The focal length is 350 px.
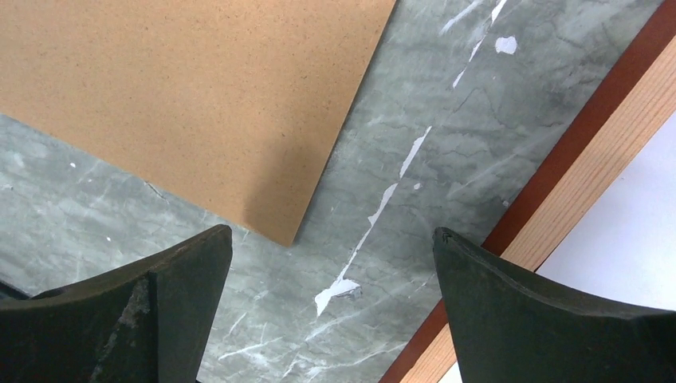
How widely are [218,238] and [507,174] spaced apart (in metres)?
0.116

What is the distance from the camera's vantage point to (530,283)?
8.5 cm

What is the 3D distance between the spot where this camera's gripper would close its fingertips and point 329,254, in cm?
2.3

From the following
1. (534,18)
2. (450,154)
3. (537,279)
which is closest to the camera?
(537,279)

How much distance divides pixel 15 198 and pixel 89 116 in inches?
3.39

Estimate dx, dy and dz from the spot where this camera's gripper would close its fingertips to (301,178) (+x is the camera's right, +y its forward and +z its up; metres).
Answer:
(-0.013, 0.002, 0.024)

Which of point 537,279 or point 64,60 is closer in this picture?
point 537,279

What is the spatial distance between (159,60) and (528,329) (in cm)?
15.9

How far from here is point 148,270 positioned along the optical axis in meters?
0.092

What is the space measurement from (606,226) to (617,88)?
0.187 ft

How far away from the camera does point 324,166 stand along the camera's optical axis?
150 mm

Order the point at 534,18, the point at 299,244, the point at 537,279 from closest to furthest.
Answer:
the point at 537,279 → the point at 534,18 → the point at 299,244

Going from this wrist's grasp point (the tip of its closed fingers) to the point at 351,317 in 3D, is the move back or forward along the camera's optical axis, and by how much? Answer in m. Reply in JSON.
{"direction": "forward", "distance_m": 0.032}

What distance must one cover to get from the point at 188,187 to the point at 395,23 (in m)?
0.118

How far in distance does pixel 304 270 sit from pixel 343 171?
0.059 meters

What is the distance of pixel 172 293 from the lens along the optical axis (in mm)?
99

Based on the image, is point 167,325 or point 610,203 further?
point 610,203

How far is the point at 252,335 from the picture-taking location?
202 millimetres

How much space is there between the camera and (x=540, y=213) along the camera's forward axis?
120 millimetres

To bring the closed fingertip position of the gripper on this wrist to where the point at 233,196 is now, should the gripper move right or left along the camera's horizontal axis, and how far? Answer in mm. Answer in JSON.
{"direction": "left", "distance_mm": 46}

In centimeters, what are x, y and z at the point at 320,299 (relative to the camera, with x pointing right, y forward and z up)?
(-1.3, 18.1, -5.7)

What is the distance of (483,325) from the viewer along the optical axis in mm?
96

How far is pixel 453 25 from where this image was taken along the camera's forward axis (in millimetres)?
119

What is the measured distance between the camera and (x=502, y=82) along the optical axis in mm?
124

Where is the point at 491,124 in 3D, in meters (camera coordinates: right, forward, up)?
(0.055, 0.130, 0.024)

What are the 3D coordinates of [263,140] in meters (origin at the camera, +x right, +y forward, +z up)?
(-0.035, 0.148, 0.021)

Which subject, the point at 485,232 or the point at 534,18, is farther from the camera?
the point at 485,232
